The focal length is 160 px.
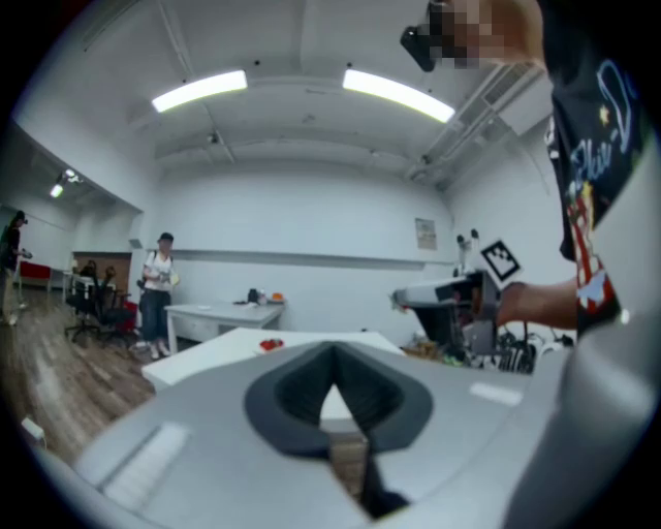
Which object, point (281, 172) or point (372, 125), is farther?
point (281, 172)

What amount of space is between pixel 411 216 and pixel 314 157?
75.46 inches

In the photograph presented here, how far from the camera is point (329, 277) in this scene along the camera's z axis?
7.304ft

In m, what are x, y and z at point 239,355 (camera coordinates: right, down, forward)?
(-0.328, 0.326, 0.459)

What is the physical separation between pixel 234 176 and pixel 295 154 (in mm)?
1072

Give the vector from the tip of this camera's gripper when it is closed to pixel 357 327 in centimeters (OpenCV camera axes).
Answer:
(37.8, 87.3, 207.1)

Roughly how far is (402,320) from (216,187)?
12.215 feet

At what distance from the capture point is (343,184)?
2.349m

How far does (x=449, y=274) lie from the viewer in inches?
95.87

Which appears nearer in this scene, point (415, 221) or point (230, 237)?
point (230, 237)

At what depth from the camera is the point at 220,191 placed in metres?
2.073

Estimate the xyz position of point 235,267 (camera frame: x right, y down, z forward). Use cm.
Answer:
(-140.6, 4.4, 208.5)

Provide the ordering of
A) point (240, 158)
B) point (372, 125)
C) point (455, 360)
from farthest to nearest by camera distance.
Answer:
1. point (240, 158)
2. point (372, 125)
3. point (455, 360)

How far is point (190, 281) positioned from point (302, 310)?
1854 mm

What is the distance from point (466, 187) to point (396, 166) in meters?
1.348

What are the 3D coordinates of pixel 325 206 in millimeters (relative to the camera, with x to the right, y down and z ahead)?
(-86, -874, 2259)

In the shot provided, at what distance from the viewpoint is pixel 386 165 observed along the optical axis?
238.1 centimetres

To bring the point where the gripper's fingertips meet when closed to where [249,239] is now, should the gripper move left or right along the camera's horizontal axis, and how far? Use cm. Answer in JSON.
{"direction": "left", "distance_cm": 117.6}

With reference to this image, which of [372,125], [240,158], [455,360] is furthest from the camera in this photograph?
[240,158]

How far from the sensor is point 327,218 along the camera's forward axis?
2.237 m

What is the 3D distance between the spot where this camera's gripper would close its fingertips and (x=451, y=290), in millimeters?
152

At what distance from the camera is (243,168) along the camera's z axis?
2.169 meters

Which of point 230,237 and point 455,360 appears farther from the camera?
point 230,237

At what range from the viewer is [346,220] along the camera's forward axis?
227.1 cm

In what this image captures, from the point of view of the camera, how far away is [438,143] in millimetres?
1825

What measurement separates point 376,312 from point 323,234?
1.405m

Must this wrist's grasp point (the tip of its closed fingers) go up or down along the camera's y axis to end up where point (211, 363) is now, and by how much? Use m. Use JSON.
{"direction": "down", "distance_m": 0.258}
